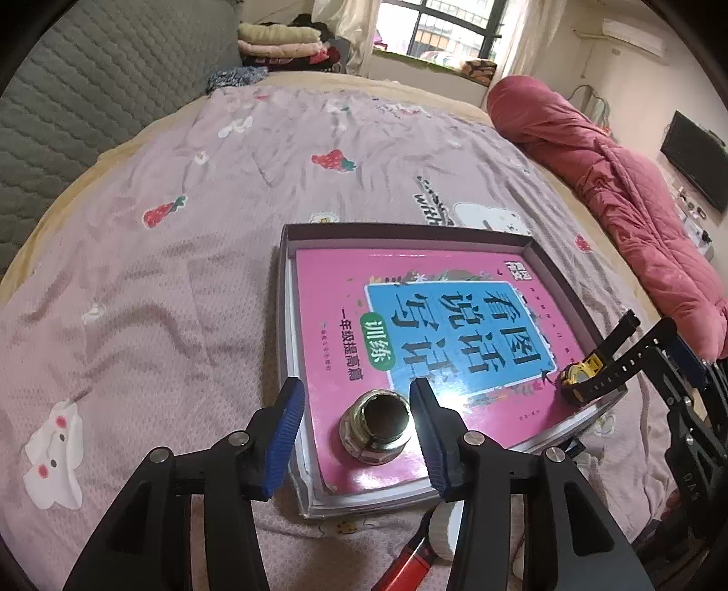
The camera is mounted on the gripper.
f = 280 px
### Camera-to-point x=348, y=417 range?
0.159 m.

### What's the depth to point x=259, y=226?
0.269 m.

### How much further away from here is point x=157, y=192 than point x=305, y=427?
0.115 m.

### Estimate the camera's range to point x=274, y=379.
0.180 m.

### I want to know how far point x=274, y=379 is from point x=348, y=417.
0.057 m.

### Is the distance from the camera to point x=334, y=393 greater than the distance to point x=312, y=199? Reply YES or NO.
NO.

